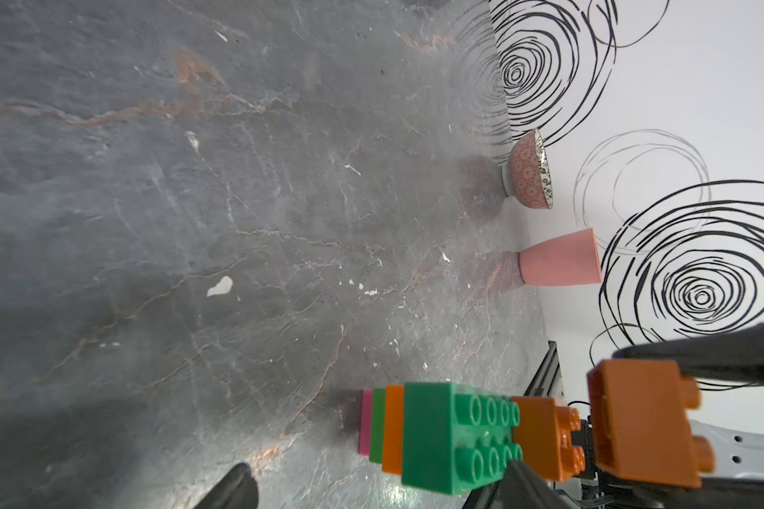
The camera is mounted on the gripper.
How should I move — left/right, up/down — so the gripper aims at the held orange brick seen at <643, 423>?
Answer:
78 millimeters right, 8 millimeters up
How far must the jaws travel forward to reach the level of the held orange brick seen at <643, 423>?
Answer:
8 millimeters
